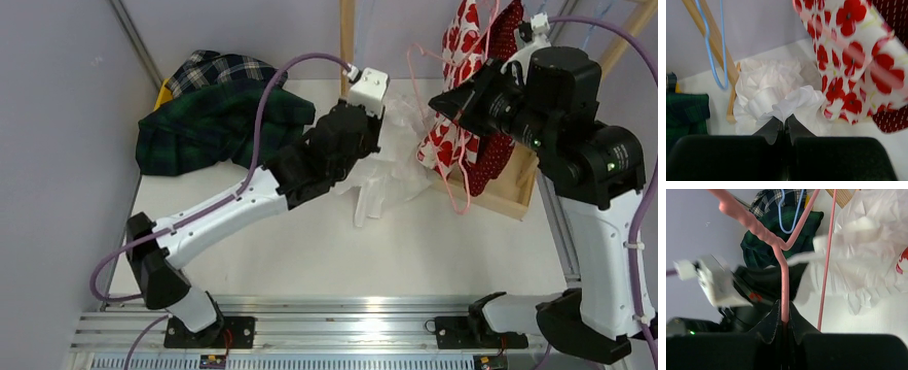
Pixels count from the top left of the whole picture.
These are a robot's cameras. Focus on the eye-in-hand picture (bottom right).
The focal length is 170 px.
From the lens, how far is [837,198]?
0.511m

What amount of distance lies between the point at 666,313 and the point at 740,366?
84.2 cm

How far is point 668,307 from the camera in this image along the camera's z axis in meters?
0.705

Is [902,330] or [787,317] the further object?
[902,330]

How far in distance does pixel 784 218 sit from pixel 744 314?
19.33 inches

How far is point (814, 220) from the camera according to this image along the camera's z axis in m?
0.589

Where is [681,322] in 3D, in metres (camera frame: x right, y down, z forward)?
(-0.125, 0.051, 0.197)

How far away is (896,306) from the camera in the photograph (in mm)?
485

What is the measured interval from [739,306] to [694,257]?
66.2cm

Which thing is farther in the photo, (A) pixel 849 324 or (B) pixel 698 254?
(B) pixel 698 254

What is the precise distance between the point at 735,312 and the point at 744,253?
0.711 meters

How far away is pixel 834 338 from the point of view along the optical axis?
3.3cm

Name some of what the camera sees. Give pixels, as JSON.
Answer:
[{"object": "skirt", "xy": [863, 262]}]

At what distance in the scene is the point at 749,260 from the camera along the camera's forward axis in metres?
0.918

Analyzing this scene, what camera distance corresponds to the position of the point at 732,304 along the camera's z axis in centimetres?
21.3

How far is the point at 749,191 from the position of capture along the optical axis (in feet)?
2.801

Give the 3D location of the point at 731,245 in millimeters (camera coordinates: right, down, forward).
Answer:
(-303, -186, 920)
